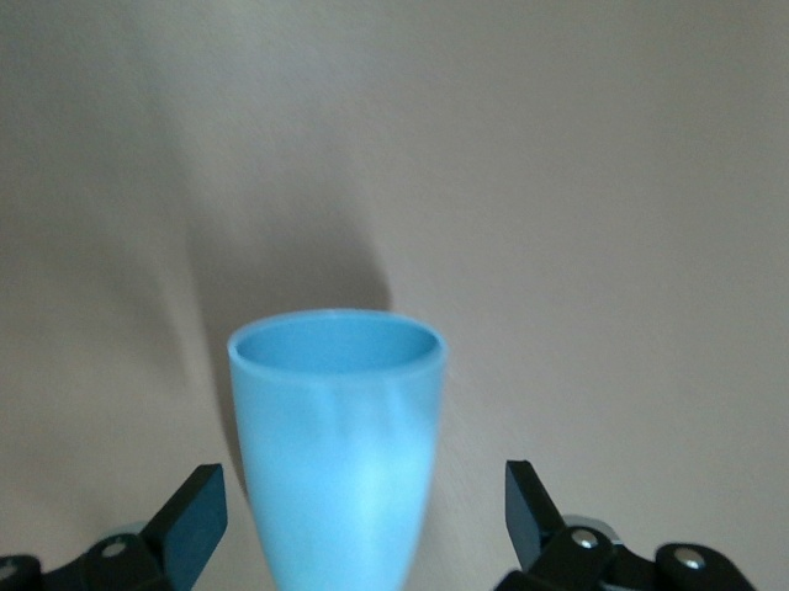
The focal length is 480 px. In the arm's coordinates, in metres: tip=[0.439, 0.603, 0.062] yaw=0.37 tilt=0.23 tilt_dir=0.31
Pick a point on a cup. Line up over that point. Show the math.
Cup: at (335, 431)
Spot straight below the gripper: (366, 470)
Error right in the picture ~ -0.011 m
Error up in the picture ~ 0.017 m
Picture right, in the arm's axes = (cos(yaw), sin(yaw)) = (cos(0.37), sin(0.37)) = (0.932, 0.362)
Picture up, in the arm's axes = (-sin(yaw), cos(yaw)) = (-0.362, 0.932)
Move = error right * picture right + error up * picture up = -0.011 * (0.932, 0.362) + 0.017 * (-0.362, 0.932) = (-0.016, 0.012) m
Goal = tip + move = (0.439, 0.603) + (-0.016, 0.012) = (0.423, 0.615) m
Distance to move = sqrt((-0.016)**2 + 0.012**2) = 0.02000 m
Lined up before moving (within 0.02 m)? 0.02000 >= 0.02, so no
